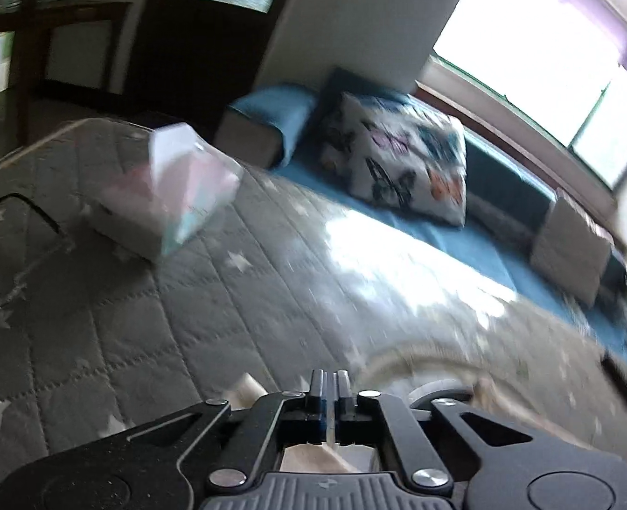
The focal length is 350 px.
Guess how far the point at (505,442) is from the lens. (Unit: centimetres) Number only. 6.7
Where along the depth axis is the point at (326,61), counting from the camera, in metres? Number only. 1.598
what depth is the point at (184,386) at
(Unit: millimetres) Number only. 203
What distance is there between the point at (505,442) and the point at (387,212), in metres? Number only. 1.290
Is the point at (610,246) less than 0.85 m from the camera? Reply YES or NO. NO.
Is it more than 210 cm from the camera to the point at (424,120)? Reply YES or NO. NO.
